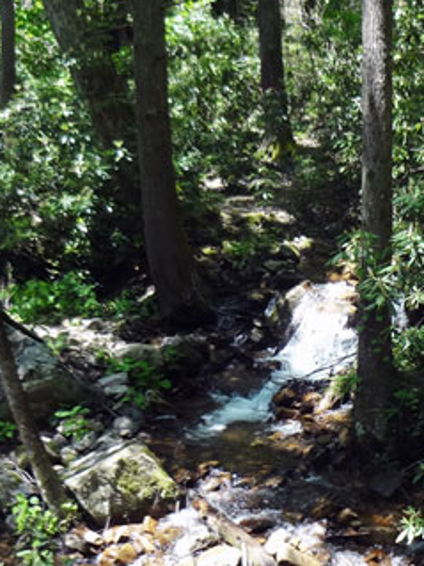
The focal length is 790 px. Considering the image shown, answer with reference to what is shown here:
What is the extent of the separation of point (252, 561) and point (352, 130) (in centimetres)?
584

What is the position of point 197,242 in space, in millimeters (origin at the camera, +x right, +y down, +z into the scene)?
(-192, -593, 11413)

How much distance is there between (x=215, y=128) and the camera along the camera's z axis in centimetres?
1318

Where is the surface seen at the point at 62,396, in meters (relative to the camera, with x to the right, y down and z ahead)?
(-1.41, 1.08, 7.83)

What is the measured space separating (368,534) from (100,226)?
5.88 meters

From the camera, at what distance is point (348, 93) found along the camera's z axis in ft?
36.5

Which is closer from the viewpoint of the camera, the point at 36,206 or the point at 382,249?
the point at 382,249

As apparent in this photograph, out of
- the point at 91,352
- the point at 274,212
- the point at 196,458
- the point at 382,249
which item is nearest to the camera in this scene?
the point at 382,249

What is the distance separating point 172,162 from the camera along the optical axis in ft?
32.3

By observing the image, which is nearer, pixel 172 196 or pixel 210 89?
pixel 172 196

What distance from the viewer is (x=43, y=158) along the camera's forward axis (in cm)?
1040

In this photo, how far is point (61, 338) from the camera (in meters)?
8.70

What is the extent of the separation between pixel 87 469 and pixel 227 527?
130 cm

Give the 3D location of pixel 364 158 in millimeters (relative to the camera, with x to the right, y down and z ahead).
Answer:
(1241, -1012, 6315)

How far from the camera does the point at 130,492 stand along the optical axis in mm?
6503

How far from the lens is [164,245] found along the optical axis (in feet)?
32.1

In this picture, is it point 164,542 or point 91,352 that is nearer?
point 164,542

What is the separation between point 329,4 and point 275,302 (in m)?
5.19

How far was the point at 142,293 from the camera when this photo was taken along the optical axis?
10.3m

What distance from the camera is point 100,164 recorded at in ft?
33.5

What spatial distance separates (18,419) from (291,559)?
2.21 meters

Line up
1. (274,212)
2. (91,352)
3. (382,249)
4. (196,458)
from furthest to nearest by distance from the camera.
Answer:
1. (274,212)
2. (91,352)
3. (196,458)
4. (382,249)

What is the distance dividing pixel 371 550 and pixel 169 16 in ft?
38.7
